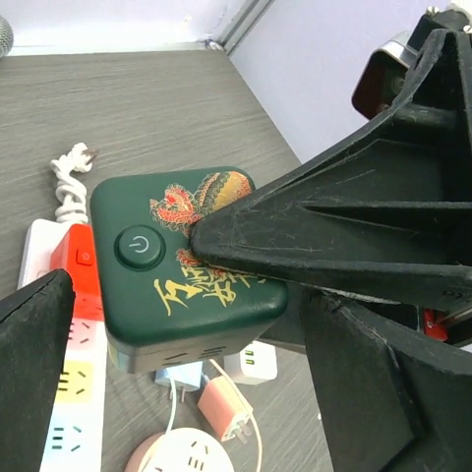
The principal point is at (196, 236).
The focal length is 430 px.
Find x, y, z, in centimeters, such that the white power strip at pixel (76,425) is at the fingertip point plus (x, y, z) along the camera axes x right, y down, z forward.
(-9.1, 12.8, 18.0)
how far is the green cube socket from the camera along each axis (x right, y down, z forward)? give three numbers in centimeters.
(-0.2, 2.1, 12.1)
